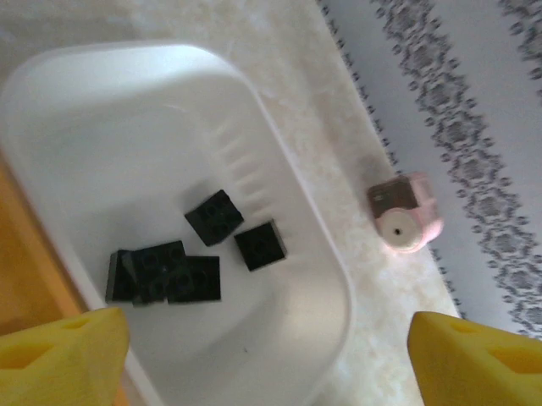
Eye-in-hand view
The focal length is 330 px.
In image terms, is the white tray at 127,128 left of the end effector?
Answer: yes
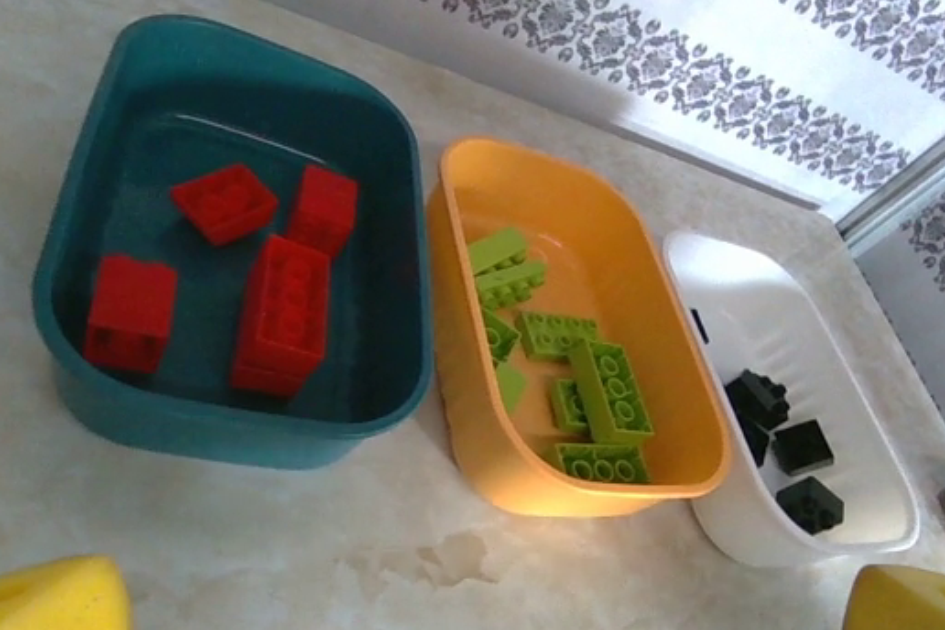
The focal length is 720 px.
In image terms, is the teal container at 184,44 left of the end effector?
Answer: yes
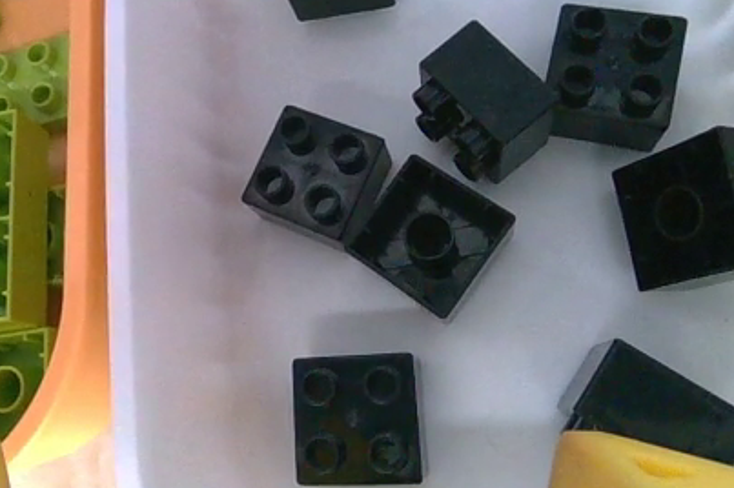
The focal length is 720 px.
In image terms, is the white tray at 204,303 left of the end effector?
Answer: yes
